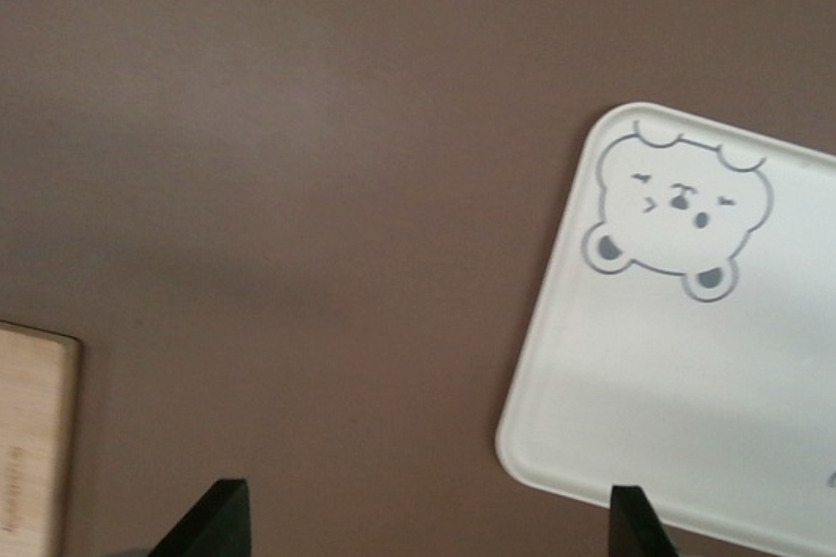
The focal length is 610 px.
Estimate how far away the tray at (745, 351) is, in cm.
41.6
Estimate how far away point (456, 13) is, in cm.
39.0
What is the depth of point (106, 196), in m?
0.420
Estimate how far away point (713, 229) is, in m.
0.400
